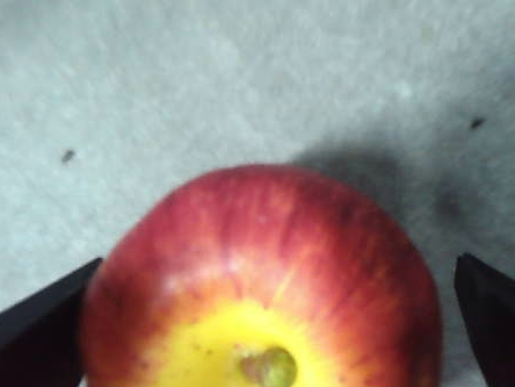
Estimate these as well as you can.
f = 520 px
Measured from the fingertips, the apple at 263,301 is 4.2 cm away.
